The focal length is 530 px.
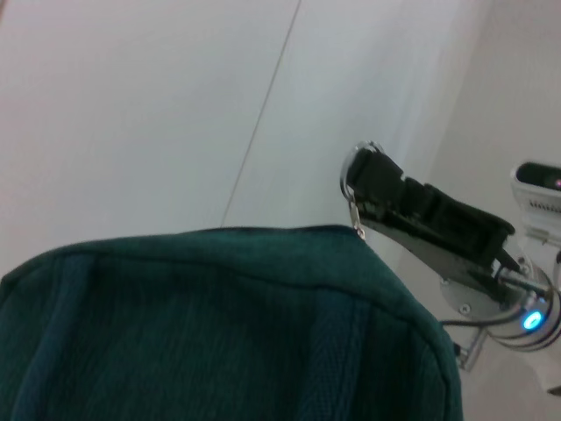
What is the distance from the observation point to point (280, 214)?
814 millimetres

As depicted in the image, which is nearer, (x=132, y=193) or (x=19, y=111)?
(x=19, y=111)

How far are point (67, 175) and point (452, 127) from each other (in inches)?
47.76

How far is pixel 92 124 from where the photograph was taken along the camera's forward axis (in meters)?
0.463

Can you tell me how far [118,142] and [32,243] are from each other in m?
0.116

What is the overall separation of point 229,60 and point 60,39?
213 mm

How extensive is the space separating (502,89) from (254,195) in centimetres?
96.1

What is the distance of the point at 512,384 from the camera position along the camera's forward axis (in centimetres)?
130.7

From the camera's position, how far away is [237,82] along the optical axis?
615 millimetres

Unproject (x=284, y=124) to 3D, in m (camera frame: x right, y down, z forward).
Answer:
(0.013, -0.122, 0.739)

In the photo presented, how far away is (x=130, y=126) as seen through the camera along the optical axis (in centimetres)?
50.0

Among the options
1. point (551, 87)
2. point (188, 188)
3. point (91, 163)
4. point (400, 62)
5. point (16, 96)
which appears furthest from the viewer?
point (551, 87)

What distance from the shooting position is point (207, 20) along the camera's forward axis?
541mm

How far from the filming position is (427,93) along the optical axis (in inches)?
48.38

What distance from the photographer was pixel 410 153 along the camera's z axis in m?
1.272

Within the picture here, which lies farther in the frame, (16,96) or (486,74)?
(486,74)

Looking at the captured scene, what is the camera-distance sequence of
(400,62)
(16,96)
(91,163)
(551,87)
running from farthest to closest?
1. (551,87)
2. (400,62)
3. (91,163)
4. (16,96)

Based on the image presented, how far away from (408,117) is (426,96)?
96mm

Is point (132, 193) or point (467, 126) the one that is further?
point (467, 126)

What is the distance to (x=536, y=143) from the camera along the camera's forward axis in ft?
4.493

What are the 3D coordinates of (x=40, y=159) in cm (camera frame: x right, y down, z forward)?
(-18.8, -4.3, 43.2)

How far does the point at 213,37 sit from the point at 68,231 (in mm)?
245

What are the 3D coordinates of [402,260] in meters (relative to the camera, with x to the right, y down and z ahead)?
(0.349, 0.129, 1.463)
